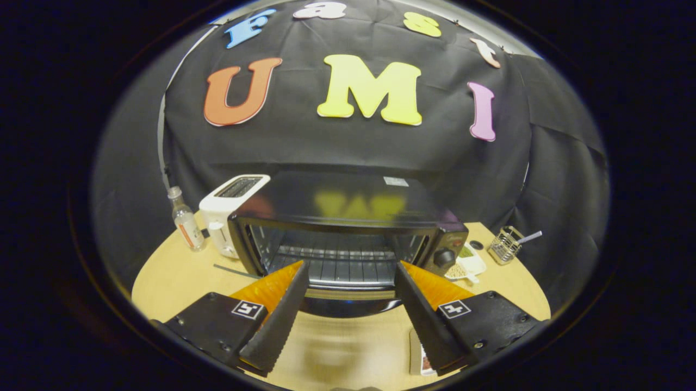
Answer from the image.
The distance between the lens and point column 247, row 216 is 0.174 meters.
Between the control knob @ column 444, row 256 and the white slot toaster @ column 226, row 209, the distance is 0.351 meters.
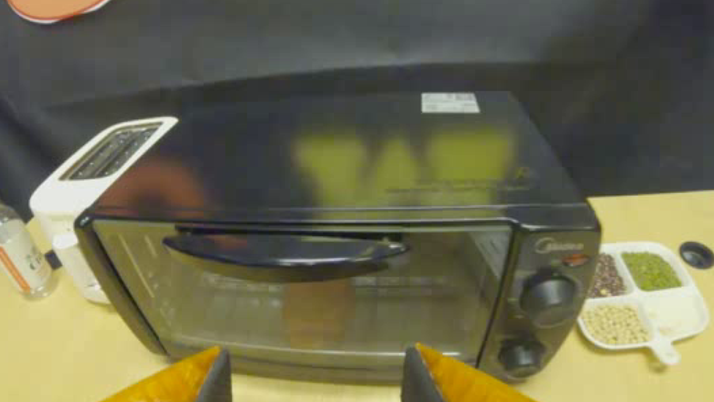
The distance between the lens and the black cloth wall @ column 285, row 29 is 0.547 meters.
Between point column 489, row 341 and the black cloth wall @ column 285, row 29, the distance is 0.500 meters.
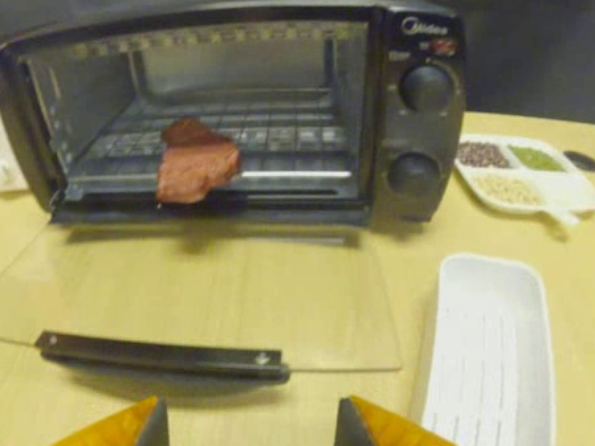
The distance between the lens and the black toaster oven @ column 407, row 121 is 0.276 meters.
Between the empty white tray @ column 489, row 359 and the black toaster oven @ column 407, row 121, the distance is 0.182 meters.
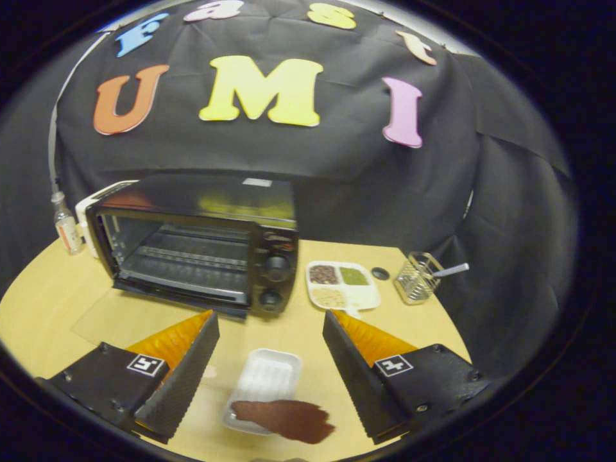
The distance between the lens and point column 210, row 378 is 0.176 meters.
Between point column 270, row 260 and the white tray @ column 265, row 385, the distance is 0.194 meters.
